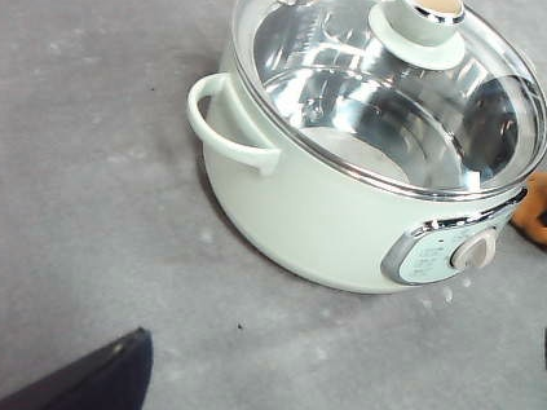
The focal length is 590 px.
Estimate the left/right move needed to align the gripper with the lid. Give it in millimetres. Roughly is fine. right 34
Along the approach axis only, how far from the fingertips to the lid (millimetres)? Roughly is fine. 411
